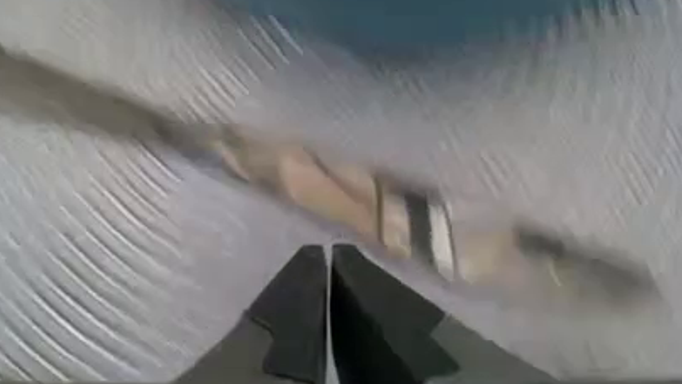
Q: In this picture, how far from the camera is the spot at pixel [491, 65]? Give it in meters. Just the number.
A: 0.171
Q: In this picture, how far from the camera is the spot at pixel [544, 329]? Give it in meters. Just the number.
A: 0.150
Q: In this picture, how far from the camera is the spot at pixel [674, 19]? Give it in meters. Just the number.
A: 0.182
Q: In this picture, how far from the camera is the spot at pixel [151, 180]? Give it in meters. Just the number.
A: 0.149
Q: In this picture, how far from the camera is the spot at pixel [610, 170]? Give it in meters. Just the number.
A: 0.166
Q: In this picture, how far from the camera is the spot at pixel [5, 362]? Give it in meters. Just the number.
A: 0.131
